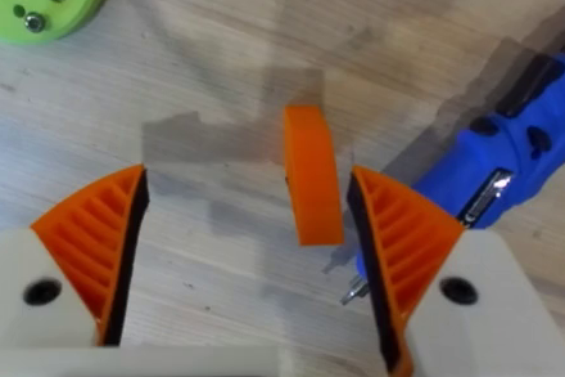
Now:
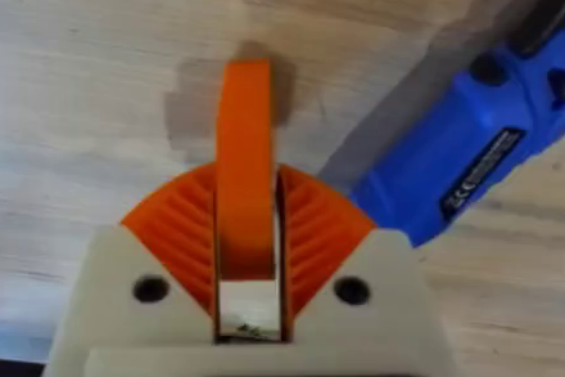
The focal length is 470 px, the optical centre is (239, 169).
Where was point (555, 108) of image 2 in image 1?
[534, 157]
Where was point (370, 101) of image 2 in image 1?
[390, 153]
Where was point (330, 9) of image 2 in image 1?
[367, 75]
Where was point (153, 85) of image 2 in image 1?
[223, 117]
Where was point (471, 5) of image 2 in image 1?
[468, 86]
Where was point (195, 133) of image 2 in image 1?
[248, 163]
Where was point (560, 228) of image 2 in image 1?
[544, 298]
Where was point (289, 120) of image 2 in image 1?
hidden
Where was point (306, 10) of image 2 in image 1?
[349, 74]
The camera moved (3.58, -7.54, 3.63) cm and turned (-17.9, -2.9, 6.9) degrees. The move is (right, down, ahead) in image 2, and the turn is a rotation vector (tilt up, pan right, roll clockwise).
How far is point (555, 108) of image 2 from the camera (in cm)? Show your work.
Same point in image 1: (534, 157)
Lens distortion: small
Without the rotation = (534, 157) rotated by (17.9, 2.9, -6.9) degrees = (579, -41)
Shift in y = -41 - 108 = -149 px
Pixels from centre = -41 - 169 = -210 px
Depth = (focal length · move down - pixels from centre · move ahead) / shift = (470 · (-7.54) - (-210) · 3.63) / (-149) = (-3543.8 - (-762.3)) / (-149) = -2781.5 / (-149) = 18.7 cm
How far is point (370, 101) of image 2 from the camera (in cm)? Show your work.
Same point in image 1: (390, 153)
Lens distortion: small
Without the rotation = (390, 153) rotated by (17.9, 2.9, -6.9) degrees = (416, -24)
Shift in y = -24 - 101 = -125 px
Pixels from centre = -24 - 169 = -193 px
Depth = (focal length · move down - pixels from centre · move ahead) / shift = (470 · (-7.54) - (-193) · 3.63) / (-125) = (-3543.8 - (-700.59)) / (-125) = -2843.21 / (-125) = 22.7 cm
